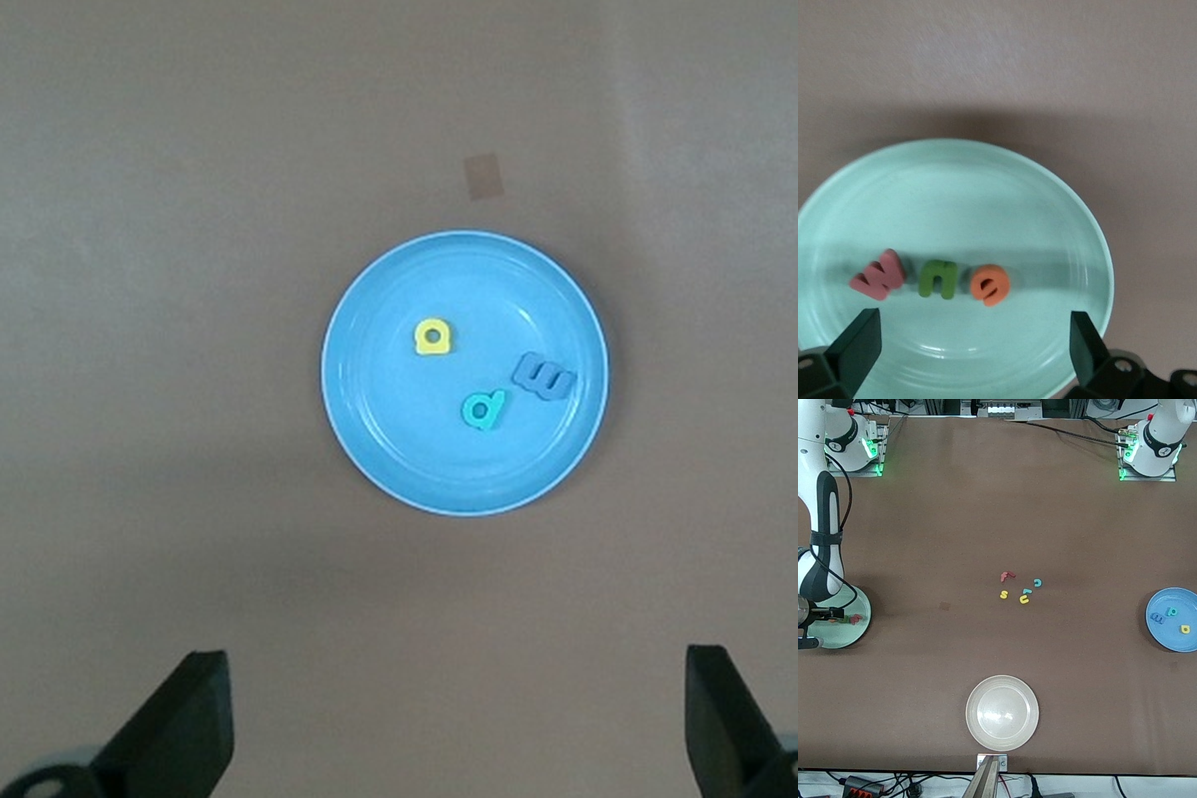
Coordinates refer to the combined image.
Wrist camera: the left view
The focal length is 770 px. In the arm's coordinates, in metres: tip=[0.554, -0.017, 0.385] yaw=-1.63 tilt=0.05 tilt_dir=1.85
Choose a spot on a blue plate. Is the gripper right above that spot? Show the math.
Blue plate: pixel (390, 426)
Where the gripper would land: (521, 402)
Offset right in the picture ≈ -0.094 m
Offset up in the picture ≈ -0.016 m
Picture right, in the arm's axes = (cos(yaw), sin(yaw)) = (cos(-1.63), sin(-1.63)) = (-0.059, -0.998)
Picture up, in the arm's axes = (-sin(yaw), cos(yaw)) = (0.998, -0.059)
Move = offset right · picture right + offset up · picture up = -0.094 · (-0.059, -0.998) + (-0.016) · (0.998, -0.059) = (-0.010, 0.095) m
Goal = tip + move = (0.554, -0.017) + (-0.010, 0.095) = (0.544, 0.078) m
Distance to move = √((-0.010)² + 0.095²) = 0.096 m
Lined up (within 0.02 m)? 0.096 ≥ 0.02, so no
